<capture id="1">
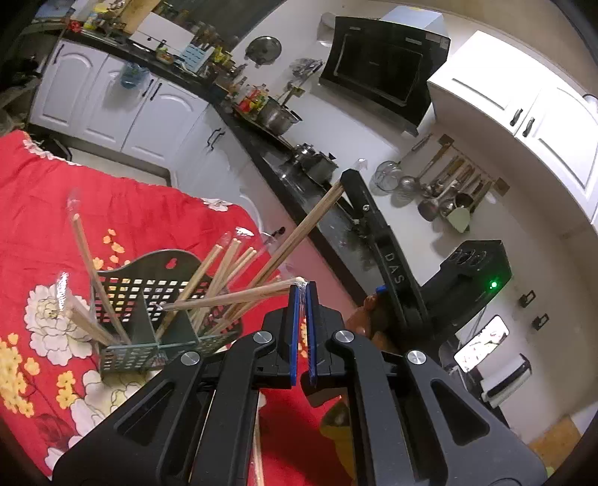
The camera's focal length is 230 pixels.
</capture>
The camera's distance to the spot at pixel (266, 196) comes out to 77.1 cm.
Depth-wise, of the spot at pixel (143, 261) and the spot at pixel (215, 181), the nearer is the spot at pixel (143, 261).
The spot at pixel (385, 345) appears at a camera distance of 15.4 cm.
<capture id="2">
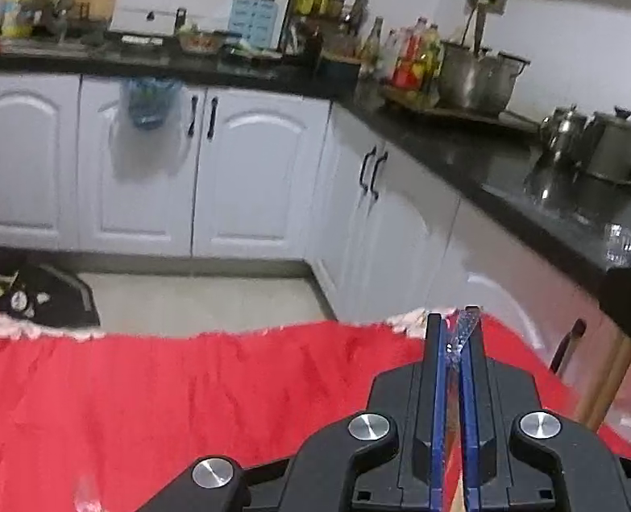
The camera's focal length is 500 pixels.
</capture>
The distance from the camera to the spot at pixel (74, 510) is 32.9 cm.
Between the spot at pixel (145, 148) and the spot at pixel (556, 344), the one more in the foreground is the spot at pixel (556, 344).
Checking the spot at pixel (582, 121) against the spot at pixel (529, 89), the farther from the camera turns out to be the spot at pixel (529, 89).
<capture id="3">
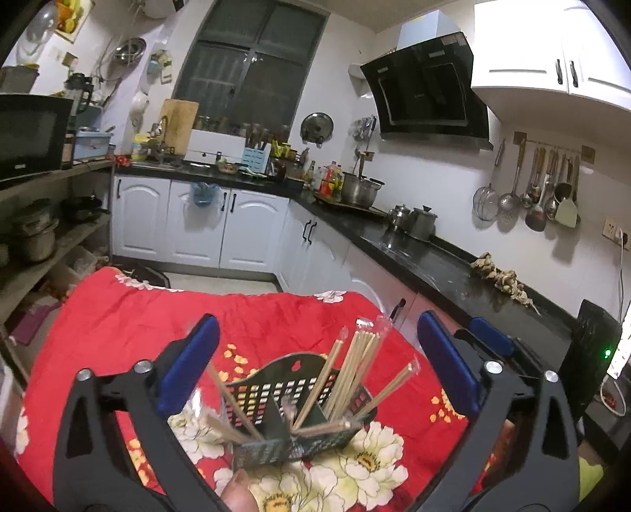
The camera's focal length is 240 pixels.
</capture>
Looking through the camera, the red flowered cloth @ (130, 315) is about 37.6 cm away.
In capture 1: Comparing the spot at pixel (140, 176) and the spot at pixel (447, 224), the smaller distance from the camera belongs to the spot at pixel (447, 224).
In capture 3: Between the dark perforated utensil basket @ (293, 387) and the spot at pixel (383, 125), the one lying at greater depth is the spot at pixel (383, 125).
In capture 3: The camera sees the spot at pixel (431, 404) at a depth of 36.7 cm.
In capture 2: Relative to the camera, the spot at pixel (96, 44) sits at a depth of 157.0 cm.
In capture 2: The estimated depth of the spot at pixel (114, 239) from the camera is 161.8 cm.
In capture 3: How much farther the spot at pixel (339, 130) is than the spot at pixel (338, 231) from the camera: 107.5 cm.
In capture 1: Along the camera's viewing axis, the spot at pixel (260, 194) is 79.0 cm out.
